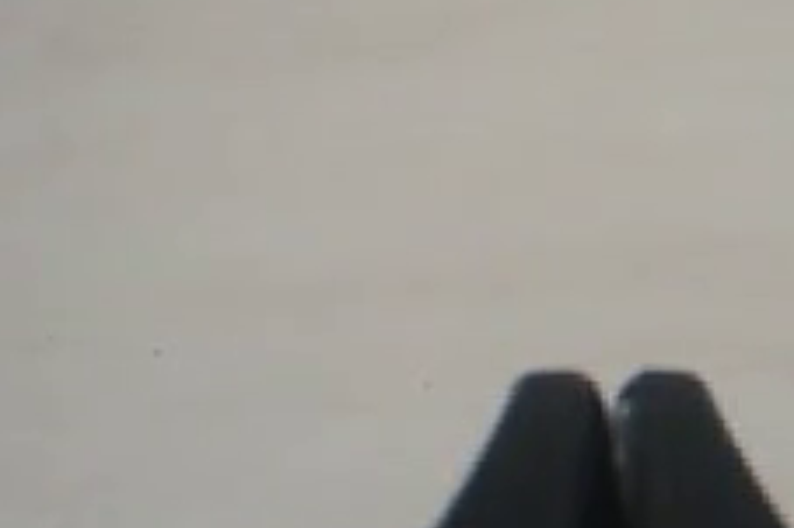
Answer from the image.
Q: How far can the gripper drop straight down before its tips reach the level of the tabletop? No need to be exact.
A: I'd estimate 172 millimeters.
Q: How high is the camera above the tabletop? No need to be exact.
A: It's 262 millimeters up.
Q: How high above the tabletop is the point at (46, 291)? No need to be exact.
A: Its height is 0 millimeters.
